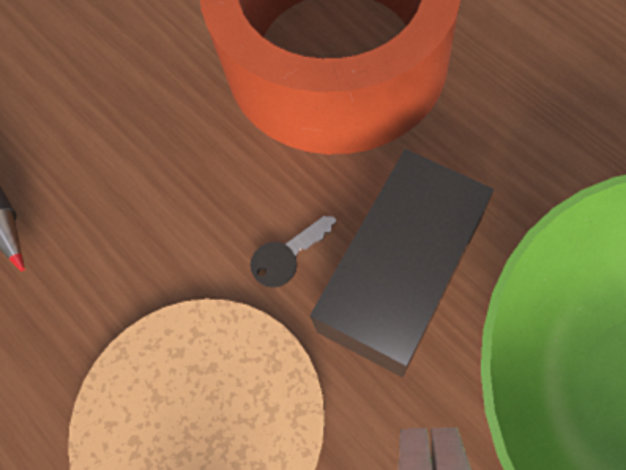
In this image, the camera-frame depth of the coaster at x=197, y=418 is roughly 9.2 inches.
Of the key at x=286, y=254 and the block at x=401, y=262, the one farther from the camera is the key.
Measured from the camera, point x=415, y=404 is 9.1 inches away.
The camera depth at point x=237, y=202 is 10.6 inches.
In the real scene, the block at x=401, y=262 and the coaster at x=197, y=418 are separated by 3.8 inches, point to point.
